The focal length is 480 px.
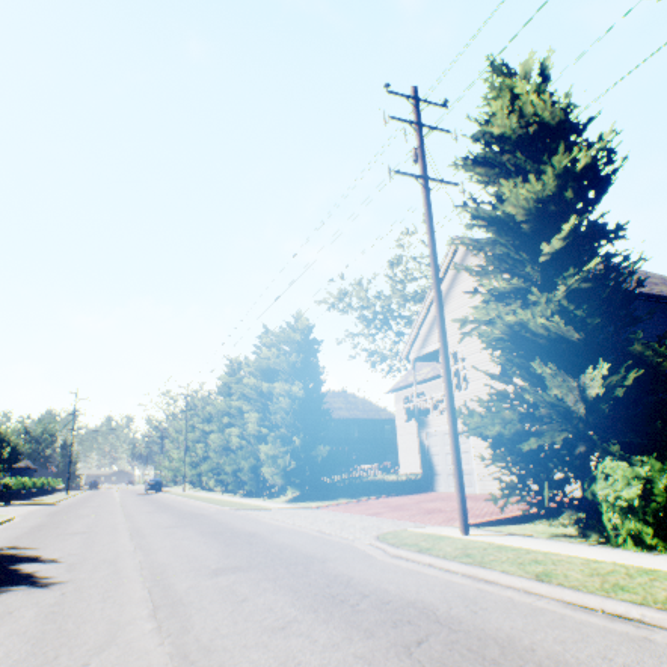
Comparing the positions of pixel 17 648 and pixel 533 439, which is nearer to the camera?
pixel 17 648

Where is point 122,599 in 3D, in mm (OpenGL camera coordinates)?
(-2670, -3369, -5847)

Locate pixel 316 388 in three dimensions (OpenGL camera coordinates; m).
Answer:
(-1.11, -3.24, -28.06)

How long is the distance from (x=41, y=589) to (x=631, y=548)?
30.4 feet

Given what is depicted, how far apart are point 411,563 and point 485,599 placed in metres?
2.52

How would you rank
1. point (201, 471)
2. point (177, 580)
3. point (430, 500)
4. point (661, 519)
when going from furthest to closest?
1. point (201, 471)
2. point (430, 500)
3. point (661, 519)
4. point (177, 580)

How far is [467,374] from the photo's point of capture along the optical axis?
21955mm

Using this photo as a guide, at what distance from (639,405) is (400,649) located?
8.73 meters

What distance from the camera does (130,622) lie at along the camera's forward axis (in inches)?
193

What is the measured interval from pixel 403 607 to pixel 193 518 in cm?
1399

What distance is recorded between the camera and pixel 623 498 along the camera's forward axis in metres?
8.57

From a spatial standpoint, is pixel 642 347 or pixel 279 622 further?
pixel 642 347

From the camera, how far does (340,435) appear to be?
204ft

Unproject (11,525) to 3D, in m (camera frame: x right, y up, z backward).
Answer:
(-11.64, -6.96, -16.40)

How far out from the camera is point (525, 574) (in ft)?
21.8

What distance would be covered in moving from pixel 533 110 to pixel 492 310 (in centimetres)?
510

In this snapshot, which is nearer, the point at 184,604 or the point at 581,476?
the point at 184,604

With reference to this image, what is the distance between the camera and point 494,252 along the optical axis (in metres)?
13.4

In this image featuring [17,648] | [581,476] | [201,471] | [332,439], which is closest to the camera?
[17,648]

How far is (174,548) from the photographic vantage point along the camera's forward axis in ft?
33.0

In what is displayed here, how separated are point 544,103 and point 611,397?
7700 millimetres

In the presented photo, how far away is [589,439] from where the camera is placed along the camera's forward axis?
36.9 feet

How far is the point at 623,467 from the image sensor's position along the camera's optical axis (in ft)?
30.0
